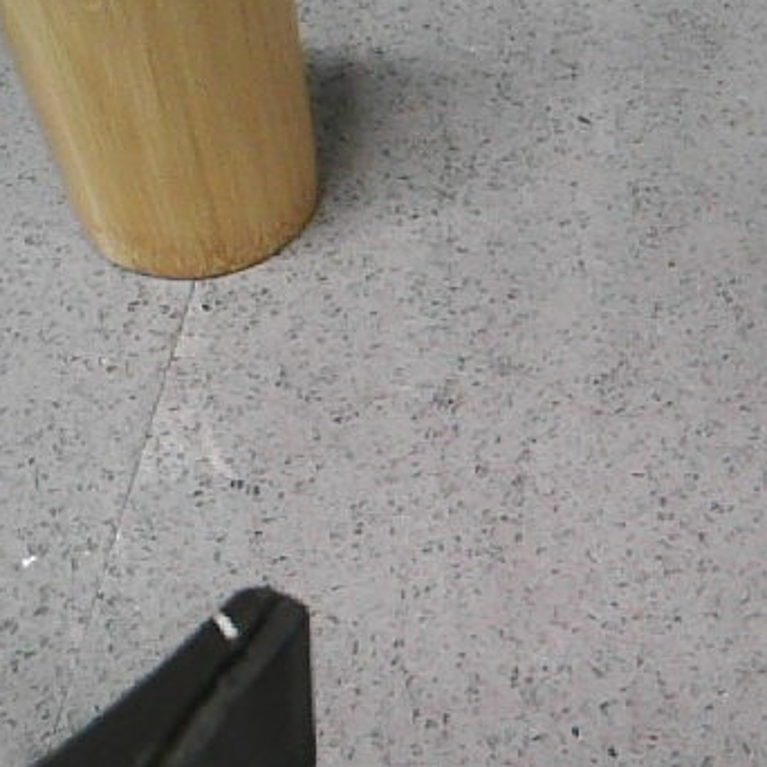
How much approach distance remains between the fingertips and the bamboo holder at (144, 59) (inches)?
About 8 inches along the axis.

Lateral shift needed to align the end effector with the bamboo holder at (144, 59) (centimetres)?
Roughly 10 centimetres to the left.

